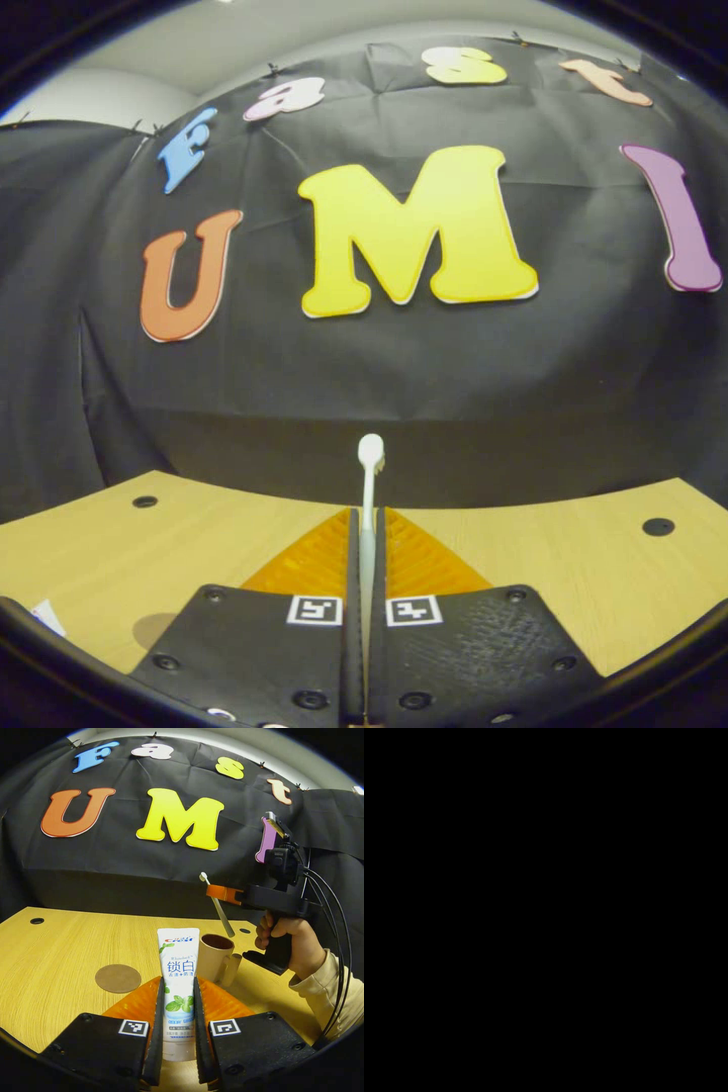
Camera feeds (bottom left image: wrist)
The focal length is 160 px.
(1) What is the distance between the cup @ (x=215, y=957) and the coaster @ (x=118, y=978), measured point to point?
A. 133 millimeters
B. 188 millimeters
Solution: B. 188 millimeters
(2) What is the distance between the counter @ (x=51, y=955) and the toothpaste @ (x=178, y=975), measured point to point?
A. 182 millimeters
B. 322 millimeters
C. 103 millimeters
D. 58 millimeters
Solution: B. 322 millimeters
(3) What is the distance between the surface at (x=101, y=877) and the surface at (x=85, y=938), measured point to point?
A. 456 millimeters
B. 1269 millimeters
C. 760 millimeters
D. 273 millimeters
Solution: D. 273 millimeters
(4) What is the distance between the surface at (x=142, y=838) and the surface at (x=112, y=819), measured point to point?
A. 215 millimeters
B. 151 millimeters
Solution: B. 151 millimeters
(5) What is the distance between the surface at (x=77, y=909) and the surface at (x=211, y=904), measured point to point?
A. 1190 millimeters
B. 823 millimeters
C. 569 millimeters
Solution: C. 569 millimeters
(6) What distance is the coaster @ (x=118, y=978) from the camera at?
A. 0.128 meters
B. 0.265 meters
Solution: B. 0.265 meters
